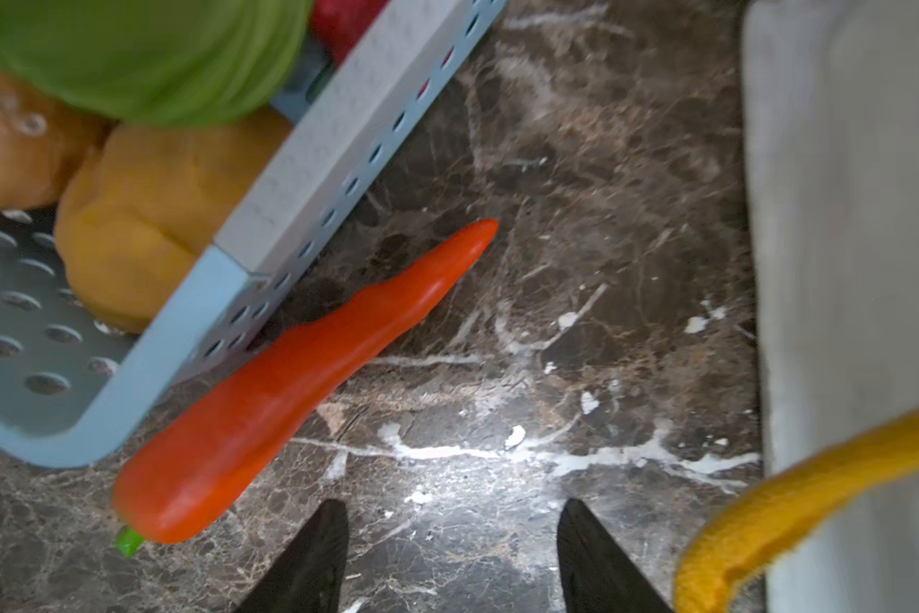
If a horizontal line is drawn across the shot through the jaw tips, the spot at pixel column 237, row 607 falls below it.
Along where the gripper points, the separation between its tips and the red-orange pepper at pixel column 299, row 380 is 40 mm.
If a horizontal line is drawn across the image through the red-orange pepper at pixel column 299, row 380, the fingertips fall below it.
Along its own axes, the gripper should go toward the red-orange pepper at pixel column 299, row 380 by 51 mm left and 15 mm up.
